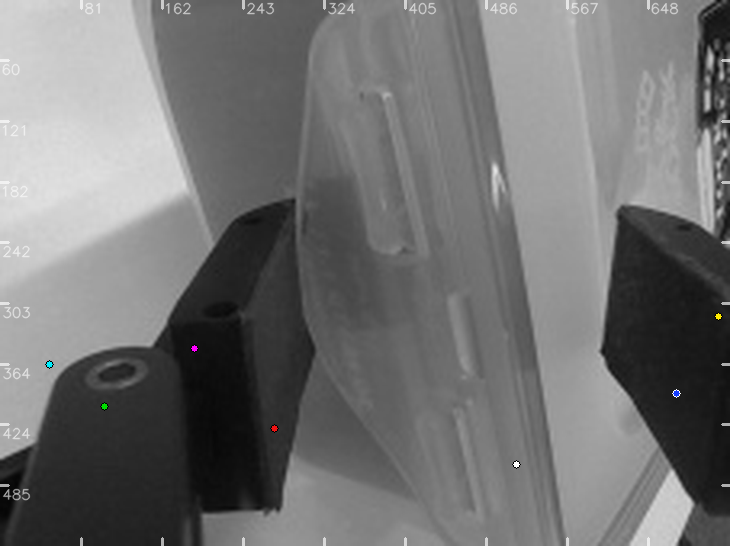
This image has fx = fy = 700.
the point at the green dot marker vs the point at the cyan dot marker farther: the point at the cyan dot marker
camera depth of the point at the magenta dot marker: 3.1 inches
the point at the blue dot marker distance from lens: 3.4 inches
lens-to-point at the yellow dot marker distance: 3.0 inches
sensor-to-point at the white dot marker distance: 4.3 inches
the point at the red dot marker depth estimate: 3.4 inches
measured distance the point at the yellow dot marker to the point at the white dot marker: 1.8 inches
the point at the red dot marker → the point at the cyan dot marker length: 3.0 inches
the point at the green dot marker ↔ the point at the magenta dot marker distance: 0.5 inches
